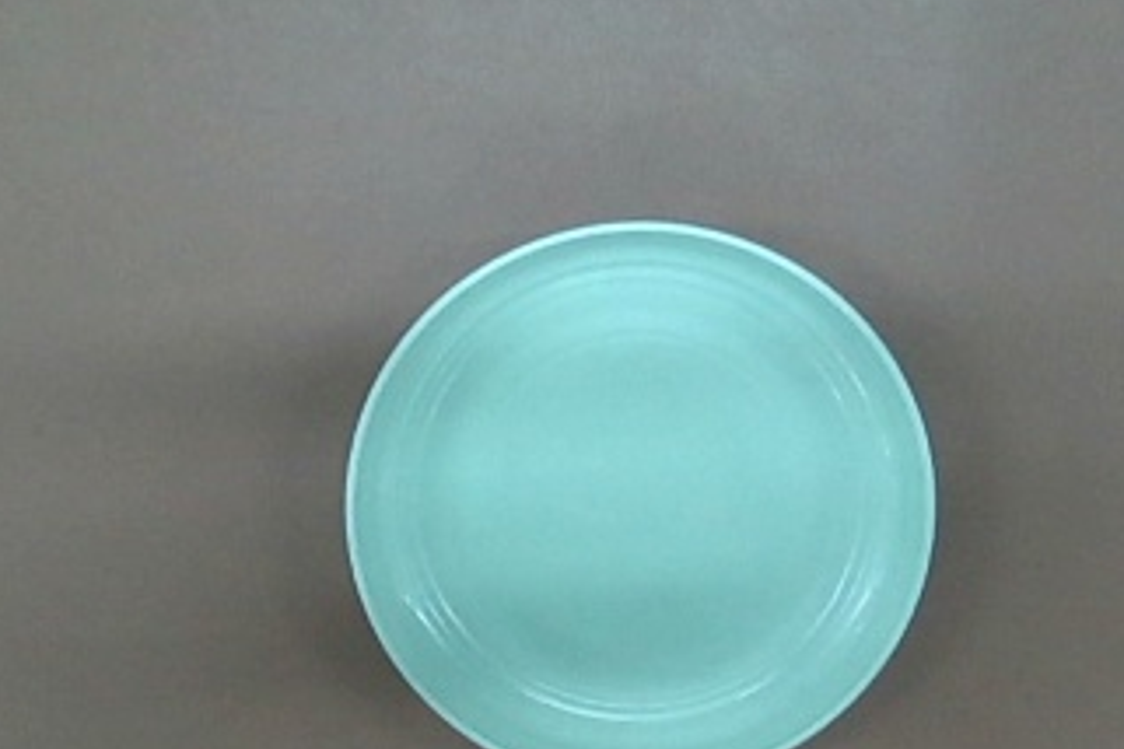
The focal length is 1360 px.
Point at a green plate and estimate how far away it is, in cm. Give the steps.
Pixel: (642, 456)
Endpoints: (348, 507), (933, 507)
Apparent size = 933 - 348 = 585 px
Actual size ≈ 19.6 cm
Distance = focal length · actual size / apparent size = 1360 · 19.6 / 585 = 45.6 cm
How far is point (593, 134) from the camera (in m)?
0.45
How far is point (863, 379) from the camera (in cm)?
45.2
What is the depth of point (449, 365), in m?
0.46
